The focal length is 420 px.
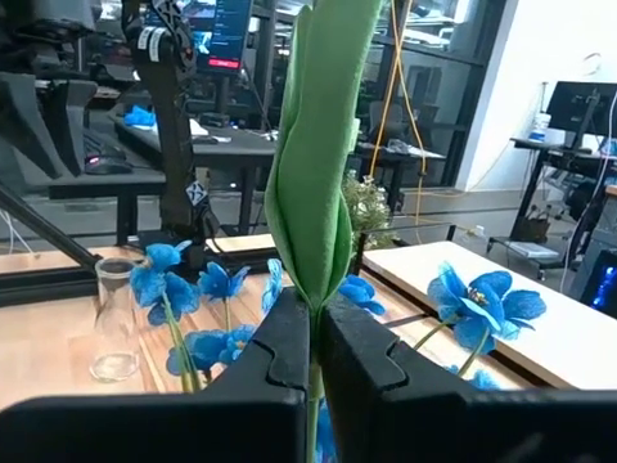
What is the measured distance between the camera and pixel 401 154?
9.718 feet

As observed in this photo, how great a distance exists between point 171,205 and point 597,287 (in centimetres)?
278.5

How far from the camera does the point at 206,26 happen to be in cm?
122.7

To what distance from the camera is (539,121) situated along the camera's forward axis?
3.327m

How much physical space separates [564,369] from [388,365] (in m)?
0.428

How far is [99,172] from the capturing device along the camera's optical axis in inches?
40.35

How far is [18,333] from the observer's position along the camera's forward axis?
1.733ft

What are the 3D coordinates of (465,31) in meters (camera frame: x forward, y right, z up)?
(4.858, 1.788, 2.283)

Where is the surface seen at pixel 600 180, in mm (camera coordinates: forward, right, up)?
(2901, 1946, 339)

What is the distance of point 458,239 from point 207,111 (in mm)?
2709

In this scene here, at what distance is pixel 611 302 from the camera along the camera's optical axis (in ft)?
8.336

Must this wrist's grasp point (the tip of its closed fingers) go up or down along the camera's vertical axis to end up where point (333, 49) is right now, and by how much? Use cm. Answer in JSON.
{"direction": "up", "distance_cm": 5.8}

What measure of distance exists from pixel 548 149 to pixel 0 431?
362.3cm

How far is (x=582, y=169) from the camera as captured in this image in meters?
2.994

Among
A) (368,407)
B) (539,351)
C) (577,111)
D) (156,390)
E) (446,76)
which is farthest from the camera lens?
(446,76)

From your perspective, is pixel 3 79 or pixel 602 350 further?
pixel 602 350

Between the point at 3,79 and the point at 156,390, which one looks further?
the point at 156,390

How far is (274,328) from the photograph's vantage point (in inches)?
3.14

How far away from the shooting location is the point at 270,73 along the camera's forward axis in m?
3.870

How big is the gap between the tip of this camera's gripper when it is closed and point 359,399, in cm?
4.3

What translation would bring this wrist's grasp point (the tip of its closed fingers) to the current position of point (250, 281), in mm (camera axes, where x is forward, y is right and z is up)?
(671, -114, -75)

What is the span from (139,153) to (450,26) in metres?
4.615

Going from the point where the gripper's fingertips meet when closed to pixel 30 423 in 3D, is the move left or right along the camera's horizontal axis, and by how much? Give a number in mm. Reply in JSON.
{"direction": "left", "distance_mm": 26}

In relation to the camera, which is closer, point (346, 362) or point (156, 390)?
point (346, 362)

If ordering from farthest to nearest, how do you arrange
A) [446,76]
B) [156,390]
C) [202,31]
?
[446,76]
[202,31]
[156,390]

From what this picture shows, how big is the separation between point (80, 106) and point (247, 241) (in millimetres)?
619

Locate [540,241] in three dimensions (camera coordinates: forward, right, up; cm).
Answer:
(350.4, 187.6, -7.9)
